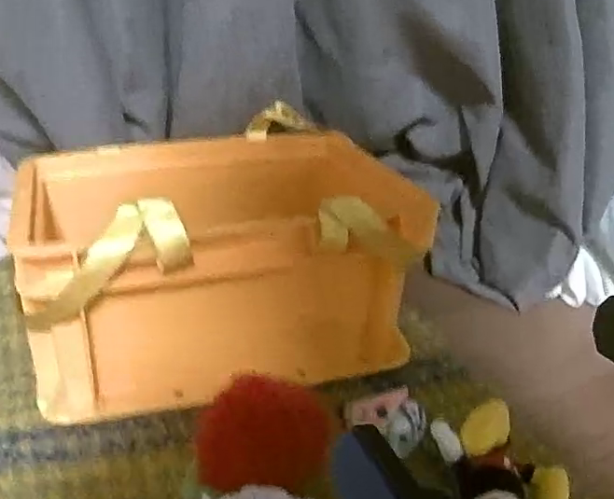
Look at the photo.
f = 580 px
Work out how far the point at (89,297) is from the camera's viewpoint. Report lengths in cm.
Answer:
Close to 32 cm.
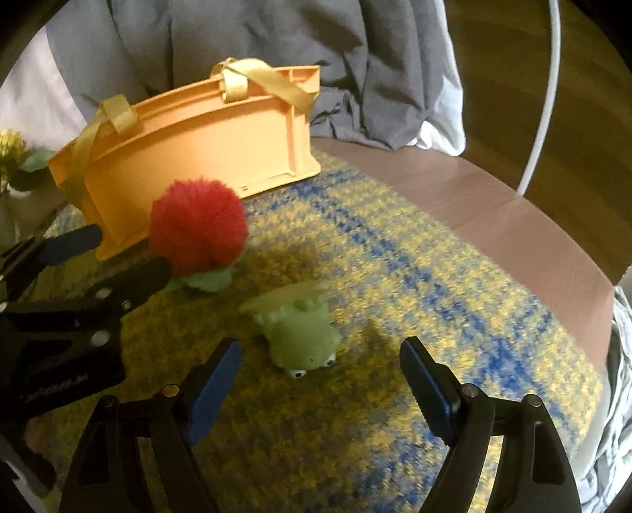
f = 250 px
Work out how far the point at (299,345) is from the camera's viewpoint. Report lengths in cm.
Answer:
Close to 12 cm.
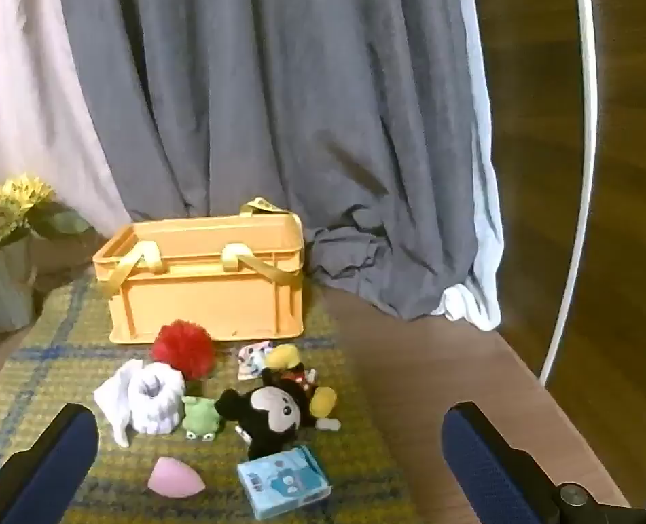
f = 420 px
Work out how far the point at (175,90) is from the camera's viewpoint. Report lengths in cm.
Answer:
Close to 64 cm.
